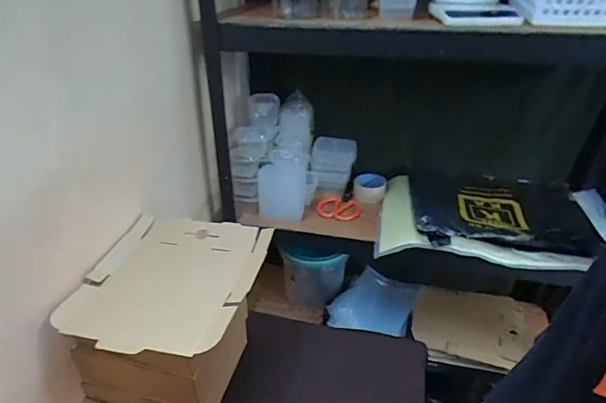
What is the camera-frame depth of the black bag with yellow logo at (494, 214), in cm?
105.8
